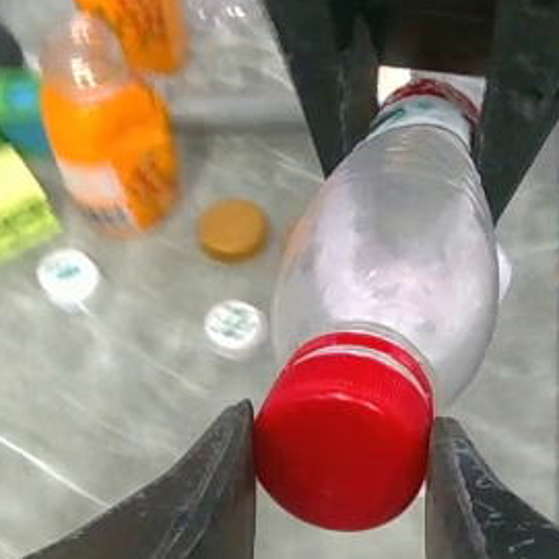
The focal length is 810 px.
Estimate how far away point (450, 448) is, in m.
0.122
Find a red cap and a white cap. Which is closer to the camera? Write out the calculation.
Red cap: pixel (341, 436), depth ≈ 13.5 cm
White cap: pixel (236, 326), depth ≈ 42.8 cm
Compare the depths: 13.5 < 42.8
Answer: red cap
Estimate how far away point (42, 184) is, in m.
0.481
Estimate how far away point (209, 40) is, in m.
0.559
